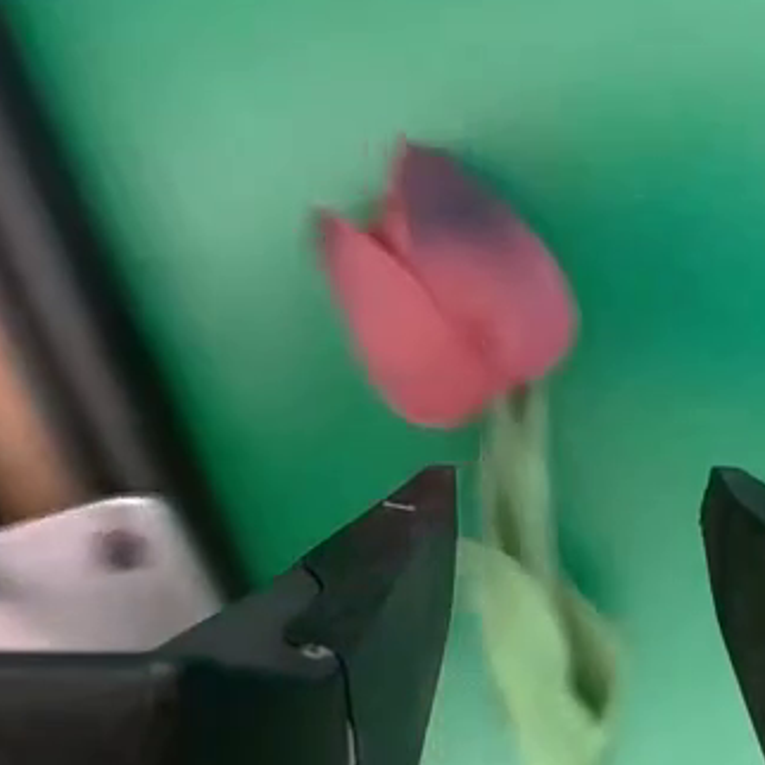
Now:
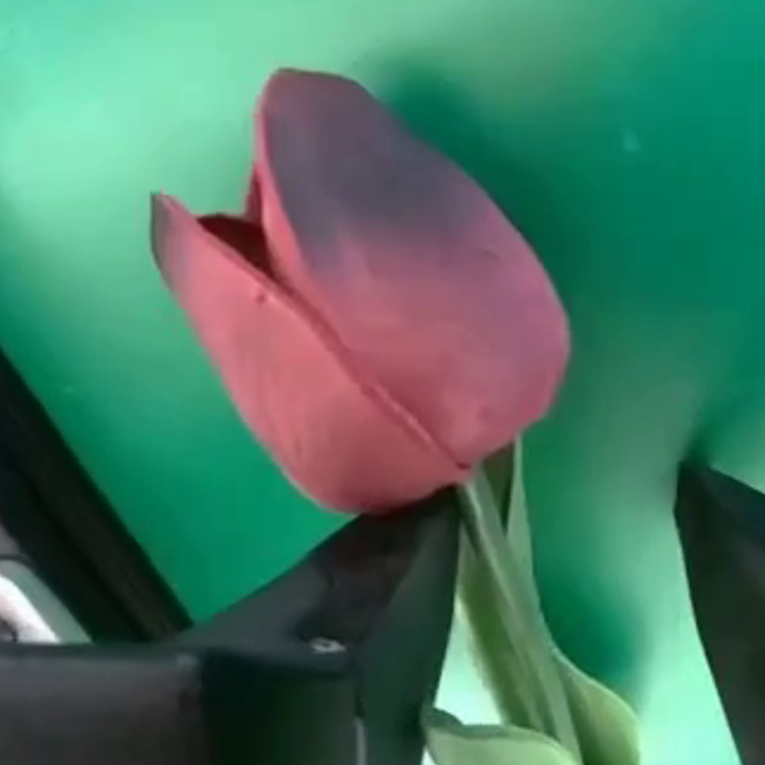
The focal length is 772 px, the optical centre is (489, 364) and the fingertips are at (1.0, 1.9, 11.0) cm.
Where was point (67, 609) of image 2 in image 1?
[194, 532]
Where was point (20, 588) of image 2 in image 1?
[156, 514]
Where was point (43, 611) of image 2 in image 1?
[173, 534]
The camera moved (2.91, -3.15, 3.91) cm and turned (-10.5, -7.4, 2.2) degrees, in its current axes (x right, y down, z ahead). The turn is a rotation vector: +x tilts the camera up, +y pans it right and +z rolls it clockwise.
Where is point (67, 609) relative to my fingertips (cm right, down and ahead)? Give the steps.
Match in image 1: (194, 532)
Lens distortion: small
Without the rotation = (194, 532) rotated by (10.5, 7.4, -2.2) degrees = (313, 393)
Disparity in x = 313 - 67 = 246 px
Pixels from centre = 313 - 489 = -176 px
Depth = (focal length * move right - pixels from centre * move ahead) / disparity = (772 * 2.91 - (-176) * 3.91) / 246 = (2246.52 - (-688.16)) / 246 = 2934.68 / 246 = 11.9 cm
Right of the camera = (x - centre x) * depth / focal length = (67 - 489) * 11.9 / 772 = -6.5 cm
Down from the camera = (y - centre y) * depth / focal length = (609 - 364) * 11.9 / 772 = 3.8 cm
Offset = (right, down, depth) - fingertips = (-6.5, 3.8, 11.9) - (1.0, 1.9, 11.0) = (-7.5, 1.9, 0.9) cm
Between the fingers? no
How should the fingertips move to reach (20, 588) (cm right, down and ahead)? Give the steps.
Match in image 1: (156, 514)
Lens distortion: small
Without the rotation = (156, 514) rotated by (10.5, 7.4, -2.2) degrees = (277, 377)
Disparity in x = 277 - 20 = 257 px
Pixels from centre = 277 - 489 = -212 px
Depth = (focal length * move right - pixels from centre * move ahead) / disparity = (772 * 2.91 - (-212) * 3.91) / 257 = (2246.52 - (-828.92)) / 257 = 3075.44 / 257 = 12.0 cm
Right of the camera = (x - centre x) * depth / focal length = (20 - 489) * 12.0 / 772 = -7.3 cm
Down from the camera = (y - centre y) * depth / focal length = (588 - 364) * 12.0 / 772 = 3.5 cm
Offset = (right, down, depth) - fingertips = (-7.3, 3.5, 12.0) - (1.0, 1.9, 11.0) = (-8.3, 1.6, 1.0) cm
Between the fingers? no
